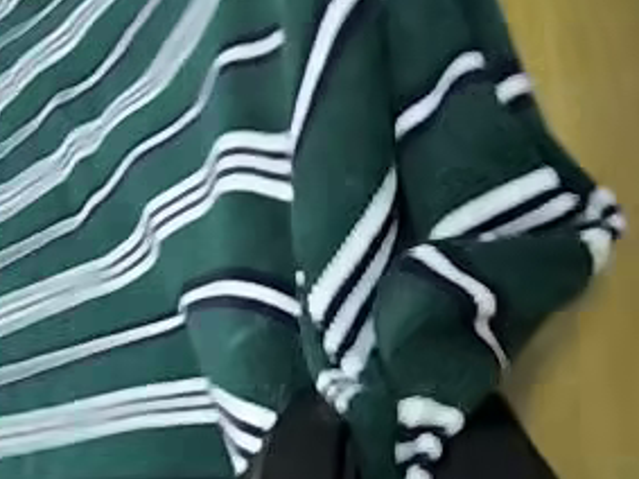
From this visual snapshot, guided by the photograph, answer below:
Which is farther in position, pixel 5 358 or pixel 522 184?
pixel 5 358

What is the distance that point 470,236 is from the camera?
0.277 feet

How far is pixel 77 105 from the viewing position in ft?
0.722

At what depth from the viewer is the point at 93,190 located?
20.2 centimetres

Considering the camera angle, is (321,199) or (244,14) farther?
(244,14)

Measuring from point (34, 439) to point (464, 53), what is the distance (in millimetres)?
156

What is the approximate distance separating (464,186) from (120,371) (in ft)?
0.371

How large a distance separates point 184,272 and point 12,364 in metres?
0.088

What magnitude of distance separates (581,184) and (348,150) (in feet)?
0.102

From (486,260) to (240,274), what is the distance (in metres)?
0.051

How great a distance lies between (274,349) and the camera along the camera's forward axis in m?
0.108

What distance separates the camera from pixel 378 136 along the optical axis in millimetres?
91

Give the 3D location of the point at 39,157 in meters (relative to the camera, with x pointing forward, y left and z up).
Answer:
(0.232, 0.089, 0.025)

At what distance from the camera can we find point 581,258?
3.31 inches

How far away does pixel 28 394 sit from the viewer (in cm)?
19.8

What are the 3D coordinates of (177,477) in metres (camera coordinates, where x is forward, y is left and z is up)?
(0.145, 0.031, -0.051)

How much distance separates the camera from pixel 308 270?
88mm

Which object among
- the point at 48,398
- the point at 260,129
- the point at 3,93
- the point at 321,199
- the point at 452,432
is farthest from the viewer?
the point at 3,93

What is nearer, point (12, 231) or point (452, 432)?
point (452, 432)

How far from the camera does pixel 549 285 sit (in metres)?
0.082

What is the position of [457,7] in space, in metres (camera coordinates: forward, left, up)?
(0.099, -0.019, 0.032)

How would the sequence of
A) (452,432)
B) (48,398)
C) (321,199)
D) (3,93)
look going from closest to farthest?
(452,432) < (321,199) < (48,398) < (3,93)

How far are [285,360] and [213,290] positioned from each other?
2.8 centimetres
